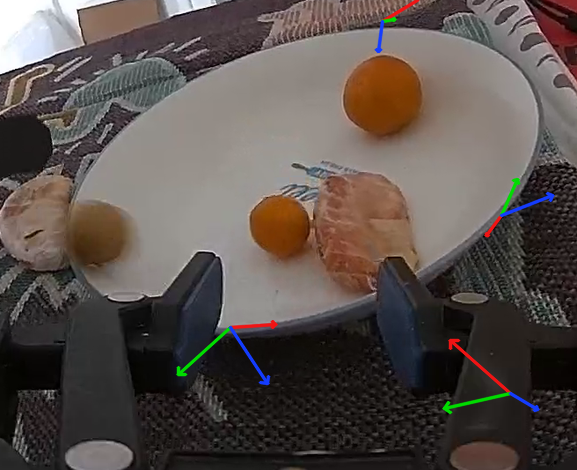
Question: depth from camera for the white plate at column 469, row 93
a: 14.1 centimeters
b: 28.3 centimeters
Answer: b: 28.3 centimeters

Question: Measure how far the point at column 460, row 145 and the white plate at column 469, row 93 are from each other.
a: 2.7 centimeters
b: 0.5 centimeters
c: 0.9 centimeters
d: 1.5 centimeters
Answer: a: 2.7 centimeters

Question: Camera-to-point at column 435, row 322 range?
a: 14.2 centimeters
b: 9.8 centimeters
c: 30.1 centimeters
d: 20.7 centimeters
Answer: b: 9.8 centimeters

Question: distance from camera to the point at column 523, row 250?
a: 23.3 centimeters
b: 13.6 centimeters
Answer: a: 23.3 centimeters

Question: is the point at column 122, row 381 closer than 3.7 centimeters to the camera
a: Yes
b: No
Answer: b: No

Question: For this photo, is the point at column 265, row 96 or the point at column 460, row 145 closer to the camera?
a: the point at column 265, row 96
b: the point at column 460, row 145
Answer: b: the point at column 460, row 145

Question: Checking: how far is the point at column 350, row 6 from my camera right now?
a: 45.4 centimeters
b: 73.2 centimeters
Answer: a: 45.4 centimeters

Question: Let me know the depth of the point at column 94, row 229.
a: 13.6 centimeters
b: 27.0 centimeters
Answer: b: 27.0 centimeters

